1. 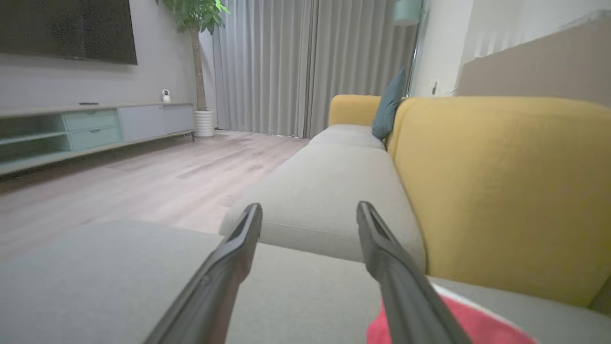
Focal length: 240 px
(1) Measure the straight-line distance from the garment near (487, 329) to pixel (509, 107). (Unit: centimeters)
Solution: 44.4
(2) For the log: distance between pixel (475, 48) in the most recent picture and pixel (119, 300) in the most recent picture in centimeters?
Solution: 194.3
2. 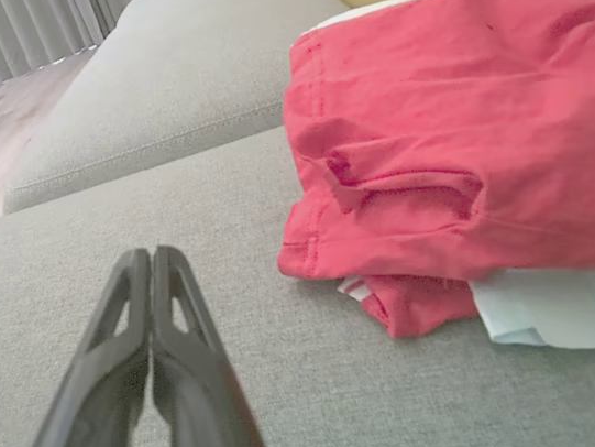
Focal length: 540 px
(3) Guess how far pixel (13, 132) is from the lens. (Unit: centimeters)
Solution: 226.7
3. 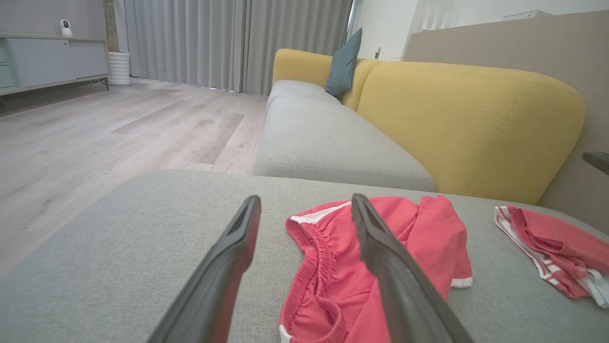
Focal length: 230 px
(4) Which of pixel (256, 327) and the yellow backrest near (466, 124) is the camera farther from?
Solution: yellow backrest near (466, 124)
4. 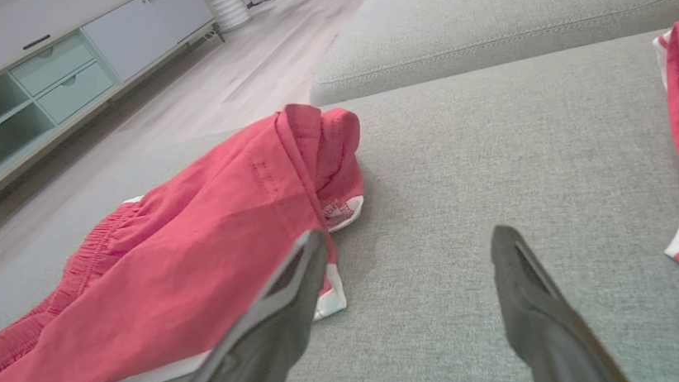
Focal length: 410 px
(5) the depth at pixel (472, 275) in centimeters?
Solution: 18.5
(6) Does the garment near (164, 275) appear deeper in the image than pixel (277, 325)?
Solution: Yes
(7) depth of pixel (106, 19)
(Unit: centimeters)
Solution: 238.5
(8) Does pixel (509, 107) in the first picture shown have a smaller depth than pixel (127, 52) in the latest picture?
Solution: Yes
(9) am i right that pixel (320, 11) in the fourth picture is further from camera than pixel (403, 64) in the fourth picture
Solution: Yes
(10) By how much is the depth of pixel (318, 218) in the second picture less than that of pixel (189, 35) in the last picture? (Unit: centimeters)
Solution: 261.9
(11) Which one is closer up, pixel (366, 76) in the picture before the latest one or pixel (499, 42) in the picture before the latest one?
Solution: pixel (499, 42) in the picture before the latest one
